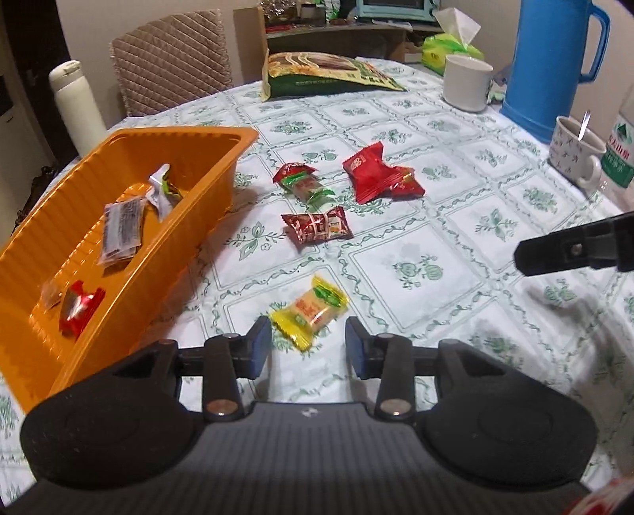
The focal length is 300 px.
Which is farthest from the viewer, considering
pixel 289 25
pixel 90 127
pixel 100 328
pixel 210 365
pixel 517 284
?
pixel 289 25

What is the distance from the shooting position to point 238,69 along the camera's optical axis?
3.770ft

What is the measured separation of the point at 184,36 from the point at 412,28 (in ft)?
2.94

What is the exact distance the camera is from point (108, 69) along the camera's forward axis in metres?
0.86

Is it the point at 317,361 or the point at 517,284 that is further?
the point at 517,284

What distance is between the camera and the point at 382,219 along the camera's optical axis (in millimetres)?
249

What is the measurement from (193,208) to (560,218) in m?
0.36

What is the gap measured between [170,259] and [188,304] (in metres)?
0.04

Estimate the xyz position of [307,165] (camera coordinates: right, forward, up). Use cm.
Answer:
(-0.2, 30.6, 9.0)

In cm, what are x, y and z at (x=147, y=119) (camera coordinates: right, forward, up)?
(-31.8, 47.8, 25.9)

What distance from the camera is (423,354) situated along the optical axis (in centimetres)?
9.2

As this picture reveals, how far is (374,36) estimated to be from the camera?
1.03 meters

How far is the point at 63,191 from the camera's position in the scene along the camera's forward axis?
23.1cm

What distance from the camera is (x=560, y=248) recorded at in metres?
0.09

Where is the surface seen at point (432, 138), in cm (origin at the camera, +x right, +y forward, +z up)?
(15.7, 33.4, 14.3)

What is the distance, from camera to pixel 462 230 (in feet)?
0.77

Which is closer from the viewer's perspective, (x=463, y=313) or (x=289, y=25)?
(x=463, y=313)

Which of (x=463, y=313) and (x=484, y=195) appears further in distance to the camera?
(x=484, y=195)

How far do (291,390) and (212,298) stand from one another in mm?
89

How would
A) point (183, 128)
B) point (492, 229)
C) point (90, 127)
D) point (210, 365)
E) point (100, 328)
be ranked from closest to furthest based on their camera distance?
point (210, 365) < point (100, 328) < point (492, 229) < point (183, 128) < point (90, 127)

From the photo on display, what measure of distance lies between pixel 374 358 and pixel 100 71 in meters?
1.44

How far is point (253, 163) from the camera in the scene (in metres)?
0.32

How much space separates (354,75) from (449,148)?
0.24m
